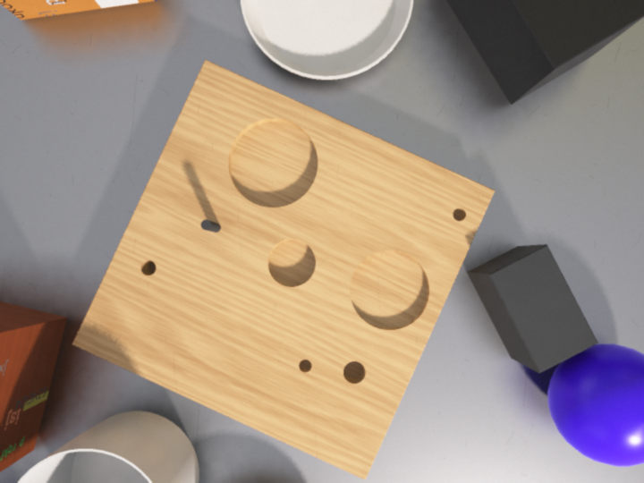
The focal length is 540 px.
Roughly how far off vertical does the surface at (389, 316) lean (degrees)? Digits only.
90

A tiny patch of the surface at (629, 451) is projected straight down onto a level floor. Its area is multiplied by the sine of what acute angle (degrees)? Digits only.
55

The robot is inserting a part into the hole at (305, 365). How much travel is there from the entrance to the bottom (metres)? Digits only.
0.008

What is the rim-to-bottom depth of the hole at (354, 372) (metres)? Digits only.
0.013

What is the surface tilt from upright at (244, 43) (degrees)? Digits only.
90

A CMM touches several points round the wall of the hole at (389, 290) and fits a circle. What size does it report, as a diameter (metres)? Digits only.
0.046

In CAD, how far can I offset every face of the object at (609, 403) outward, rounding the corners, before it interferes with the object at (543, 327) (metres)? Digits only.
0.005

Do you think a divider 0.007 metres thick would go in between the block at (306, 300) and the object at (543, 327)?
yes

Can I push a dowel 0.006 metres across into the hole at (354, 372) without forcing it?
yes

